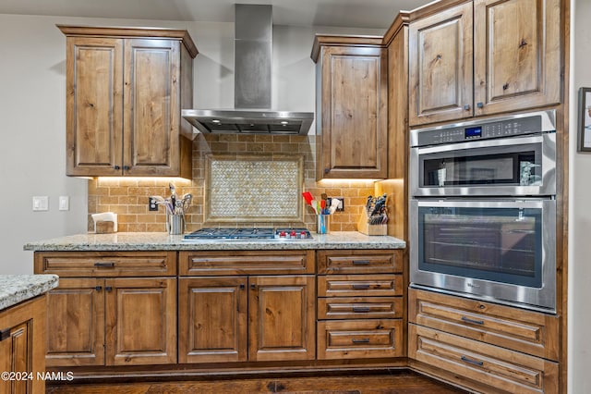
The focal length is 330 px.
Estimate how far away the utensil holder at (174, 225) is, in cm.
272.9
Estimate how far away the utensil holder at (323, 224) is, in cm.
285.0
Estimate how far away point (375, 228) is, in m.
2.62
